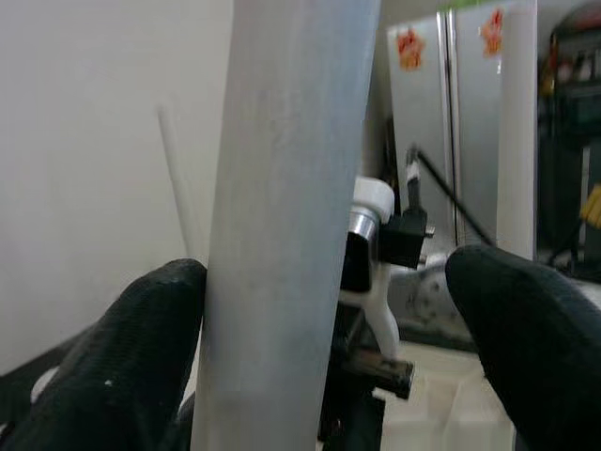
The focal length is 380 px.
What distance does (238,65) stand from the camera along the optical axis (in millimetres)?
85

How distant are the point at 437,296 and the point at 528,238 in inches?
8.65

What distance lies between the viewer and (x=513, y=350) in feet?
0.24

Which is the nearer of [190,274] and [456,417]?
[190,274]

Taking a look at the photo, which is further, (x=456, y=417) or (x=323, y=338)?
(x=456, y=417)

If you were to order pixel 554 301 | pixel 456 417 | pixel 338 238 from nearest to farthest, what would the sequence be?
pixel 554 301 → pixel 338 238 → pixel 456 417

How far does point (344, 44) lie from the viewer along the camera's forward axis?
7.9cm

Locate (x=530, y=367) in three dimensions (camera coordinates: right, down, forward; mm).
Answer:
(42, 25, 69)

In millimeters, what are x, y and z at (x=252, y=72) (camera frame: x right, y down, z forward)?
(-11, -34, 82)

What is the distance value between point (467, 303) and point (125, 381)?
7.3 cm

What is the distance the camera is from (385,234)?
0.609 feet

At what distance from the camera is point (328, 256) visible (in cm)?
8.7

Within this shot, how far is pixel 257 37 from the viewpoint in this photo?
8.1cm

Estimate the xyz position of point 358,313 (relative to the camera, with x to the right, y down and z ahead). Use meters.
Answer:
(0.031, 0.046, 0.207)

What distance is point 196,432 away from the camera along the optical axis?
0.10 m

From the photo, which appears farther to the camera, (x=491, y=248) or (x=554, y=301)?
(x=491, y=248)

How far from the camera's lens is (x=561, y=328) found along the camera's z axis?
0.06 meters

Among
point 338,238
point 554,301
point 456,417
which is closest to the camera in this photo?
point 554,301

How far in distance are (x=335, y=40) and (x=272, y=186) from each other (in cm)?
3.3

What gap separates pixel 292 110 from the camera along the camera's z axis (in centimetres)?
8.0

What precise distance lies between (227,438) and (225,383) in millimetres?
13

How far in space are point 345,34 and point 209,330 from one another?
2.85 inches
